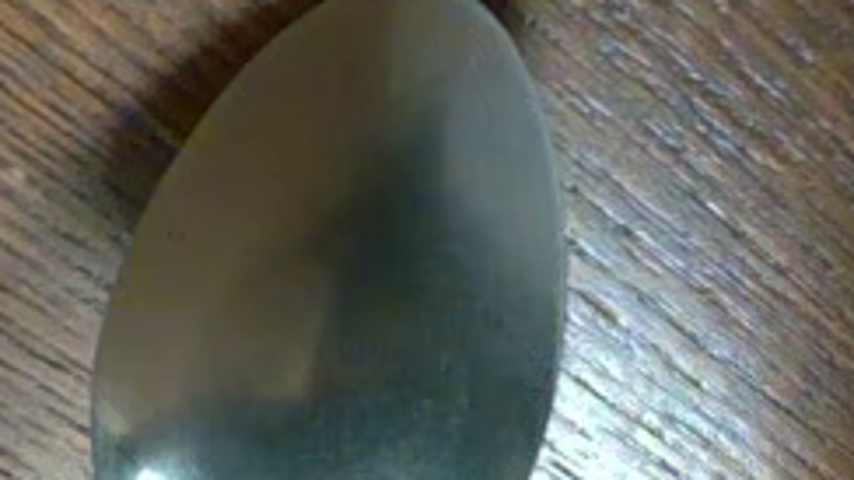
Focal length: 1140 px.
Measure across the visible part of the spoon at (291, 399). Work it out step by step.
Physical size ≈ 2.9 cm
Opposite edges: (96, 399), (547, 399)
Size in pixels = 547 − 96 = 451 px
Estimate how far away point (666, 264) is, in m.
0.080
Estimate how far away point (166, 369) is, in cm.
7.0
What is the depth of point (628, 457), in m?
0.090
